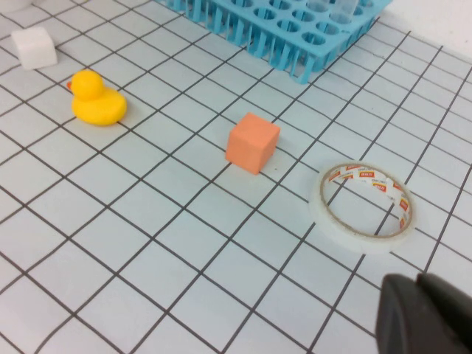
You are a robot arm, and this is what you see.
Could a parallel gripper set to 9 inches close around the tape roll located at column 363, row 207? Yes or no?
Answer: Yes
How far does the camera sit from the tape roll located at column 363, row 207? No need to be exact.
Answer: 42 centimetres
